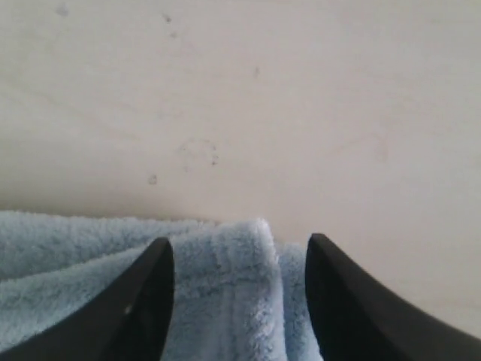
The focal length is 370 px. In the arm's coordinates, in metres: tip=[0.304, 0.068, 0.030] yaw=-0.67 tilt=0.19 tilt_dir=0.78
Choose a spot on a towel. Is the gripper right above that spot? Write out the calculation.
Towel: at (225, 292)
Spot straight below the gripper: (236, 241)
Error right in the image: about -0.004 m
Error up in the image: about -0.020 m
Image right, in the arm's axes = (cos(yaw), sin(yaw)) = (cos(-0.67), sin(-0.67)) = (0.784, -0.621)
Image up, in the arm's axes = (-sin(yaw), cos(yaw)) = (0.621, 0.784)
Move = error right * image right + error up * image up = -0.004 * (0.784, -0.621) + (-0.020) * (0.621, 0.784) = (-0.016, -0.013) m
Target = tip + move = (0.304, 0.068) + (-0.016, -0.013) = (0.288, 0.055) m
Length of the move = sqrt((-0.016)^2 + (-0.013)^2) = 0.021 m
Lined up (within 0.02 m)? 0.021 >= 0.02, so no
